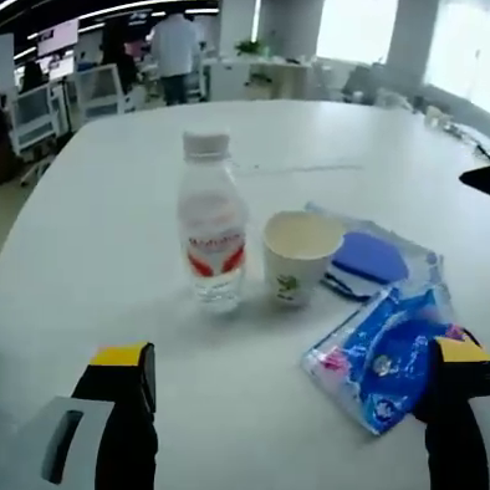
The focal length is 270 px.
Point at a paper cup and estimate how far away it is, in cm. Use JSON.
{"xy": [301, 240], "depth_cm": 24.1}
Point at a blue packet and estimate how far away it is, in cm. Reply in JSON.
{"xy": [368, 365], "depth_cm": 19.2}
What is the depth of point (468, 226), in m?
0.43
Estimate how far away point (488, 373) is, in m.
0.06
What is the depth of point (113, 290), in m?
0.25
